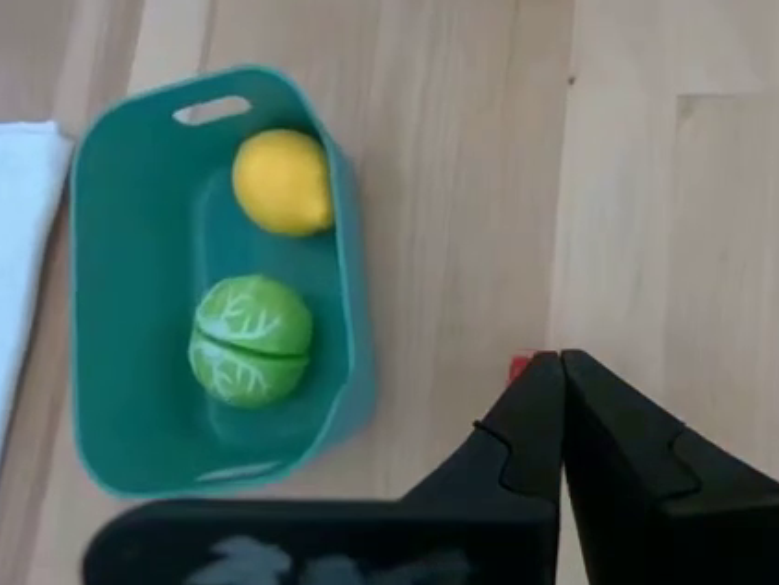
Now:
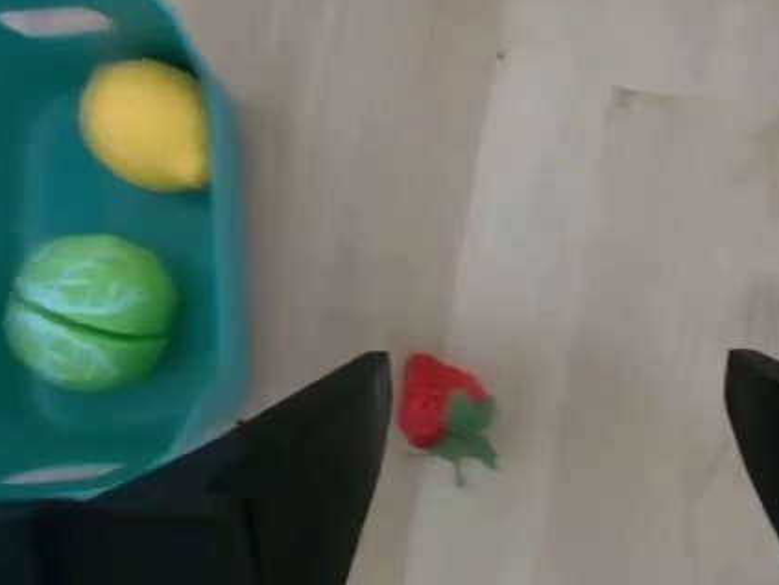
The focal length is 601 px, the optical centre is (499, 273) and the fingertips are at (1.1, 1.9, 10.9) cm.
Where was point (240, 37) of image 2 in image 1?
[350, 102]
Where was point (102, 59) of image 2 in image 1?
[246, 134]
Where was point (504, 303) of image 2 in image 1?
[597, 301]
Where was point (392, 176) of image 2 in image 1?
[484, 202]
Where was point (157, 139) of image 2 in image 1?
[290, 192]
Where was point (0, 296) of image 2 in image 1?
[185, 333]
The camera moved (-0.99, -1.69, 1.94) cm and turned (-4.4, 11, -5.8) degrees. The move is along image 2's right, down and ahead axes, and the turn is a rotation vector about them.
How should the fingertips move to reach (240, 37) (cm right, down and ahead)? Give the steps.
Match in image 1: (350, 102)
Lens distortion: small
Without the rotation = (350, 102) rotated by (4.4, -11, 5.8) degrees = (237, 15)
Parallax in y = 15 - 37 = -22 px
Pixels from centre = 15 - 273 = -258 px
Depth = (focal length * move down - pixels from centre * move ahead) / parallax = (601 * (-1.69) - (-258) * 1.94) / (-22) = (-1015.69 - (-500.52)) / (-22) = -515.17 / (-22) = 23.4 cm
Right of the camera = (x - centre x) * depth / focal length = (240 - 499) * 23.4 / 601 = -10.1 cm
Down from the camera = (y - centre y) * depth / focal length = (37 - 273) * 23.4 / 601 = -9.2 cm
From the fingertips = (right, down, depth) - fingertips = (-10.1, -9.2, 23.4) - (1.1, 1.9, 10.9) = (-11.2, -11.1, 12.5) cm
Would closing now pinch that exact spot? no
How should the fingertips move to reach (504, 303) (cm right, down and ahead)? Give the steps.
Match in image 1: (597, 301)
Lens distortion: small
Without the rotation = (597, 301) rotated by (4.4, -11, 5.8) degrees = (480, 259)
Parallax in y = 259 - 303 = -44 px
Pixels from centre = 259 - 273 = -14 px
Depth = (focal length * move down - pixels from centre * move ahead) / parallax = (601 * (-1.69) - (-14) * 1.94) / (-44) = (-1015.69 - (-27.16)) / (-44) = -988.53 / (-44) = 22.5 cm
Right of the camera = (x - centre x) * depth / focal length = (504 - 499) * 22.5 / 601 = 0.2 cm
Down from the camera = (y - centre y) * depth / focal length = (303 - 273) * 22.5 / 601 = 1.1 cm
From the fingertips = (right, down, depth) - fingertips = (0.2, 1.1, 22.5) - (1.1, 1.9, 10.9) = (-0.9, -0.8, 11.6) cm
Would closing now pinch that exact spot? no
